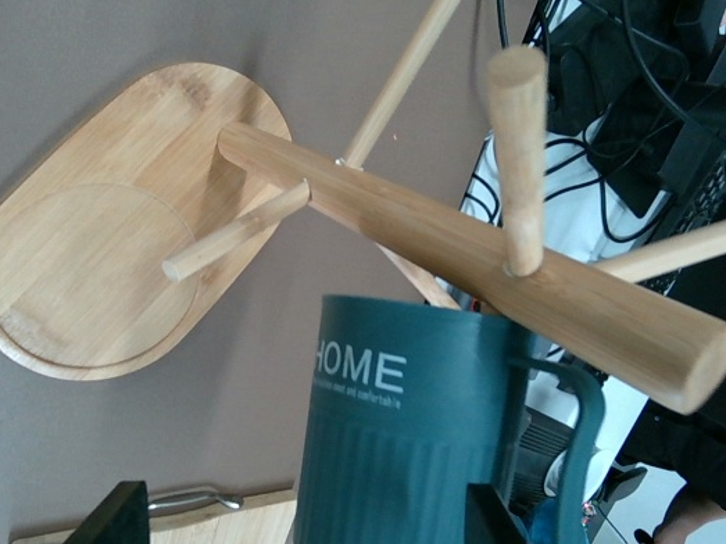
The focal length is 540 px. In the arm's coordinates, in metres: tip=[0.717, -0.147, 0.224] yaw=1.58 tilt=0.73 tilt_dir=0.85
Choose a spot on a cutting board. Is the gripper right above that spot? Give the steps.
Cutting board: at (72, 294)
Going straight down, the gripper lands at: (116, 260)
Gap right in the image ≈ -0.029 m
Gap up in the image ≈ -0.015 m
Image right, in the arm's axes = (cos(yaw), sin(yaw)) = (cos(1.58), sin(1.58)) = (-0.009, 1.000)
Image up, in the arm's axes = (-sin(yaw), cos(yaw)) = (-1.000, -0.009)
Move = gap right × image right + gap up × image up = -0.029 × (-0.009, 1.000) + (-0.015) × (-1.000, -0.009) = (0.015, -0.029) m
Target = tip + move = (0.717, -0.147) + (0.015, -0.029) = (0.732, -0.176) m
Length of the move = √(0.015² + (-0.029)²) = 0.033 m
Lined up (within 0.02 m)? 0.033 ≥ 0.02, so no
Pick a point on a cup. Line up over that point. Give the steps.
Cup: at (421, 385)
Going straight down, the gripper lands at: (116, 260)
Gap right in the image ≈ 0.042 m
Gap up in the image ≈ 0.031 m (as if seen from straight overhead; perspective puts the point's pixel below the landing spot)
Image right, in the arm's axes = (cos(yaw), sin(yaw)) = (cos(1.58), sin(1.58)) = (-0.009, 1.000)
Image up, in the arm's axes = (-sin(yaw), cos(yaw)) = (-1.000, -0.009)
Move = gap right × image right + gap up × image up = 0.042 × (-0.009, 1.000) + 0.031 × (-1.000, -0.009) = (-0.031, 0.042) m
Target = tip + move = (0.717, -0.147) + (-0.031, 0.042) = (0.686, -0.105) m
Length of the move = √((-0.031)² + 0.042²) = 0.052 m
Lined up before moving (within 0.02 m)? 0.052 ≥ 0.02, so no
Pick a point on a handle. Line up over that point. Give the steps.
Handle: at (517, 70)
Going straight down, the gripper lands at: (116, 260)
Gap right in the image ≈ 0.030 m
Gap up in the image ≈ 0.125 m
Image right, in the arm's axes = (cos(yaw), sin(yaw)) = (cos(1.58), sin(1.58)) = (-0.009, 1.000)
Image up, in the arm's axes = (-sin(yaw), cos(yaw)) = (-1.000, -0.009)
Move = gap right × image right + gap up × image up = 0.030 × (-0.009, 1.000) + 0.125 × (-1.000, -0.009) = (-0.125, 0.029) m
Target = tip + move = (0.717, -0.147) + (-0.125, 0.029) = (0.592, -0.118) m
Length of the move = √((-0.125)² + 0.029²) = 0.128 m
Lined up before moving (within 0.02 m)? 0.128 ≥ 0.02, so no
